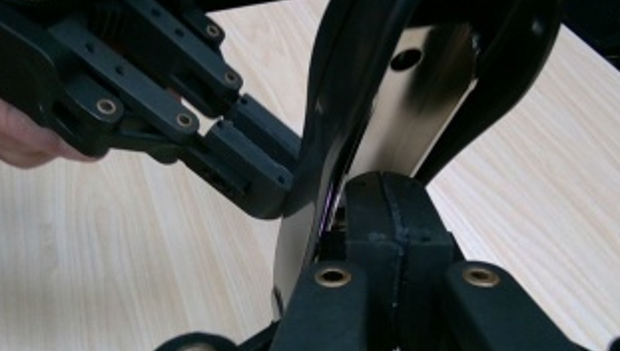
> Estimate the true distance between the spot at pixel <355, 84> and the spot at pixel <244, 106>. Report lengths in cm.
10.1
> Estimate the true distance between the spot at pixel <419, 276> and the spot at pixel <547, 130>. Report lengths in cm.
37.8
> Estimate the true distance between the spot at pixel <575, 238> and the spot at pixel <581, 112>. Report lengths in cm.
15.2
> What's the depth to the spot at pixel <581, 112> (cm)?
40.7
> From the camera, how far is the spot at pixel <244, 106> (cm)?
17.0
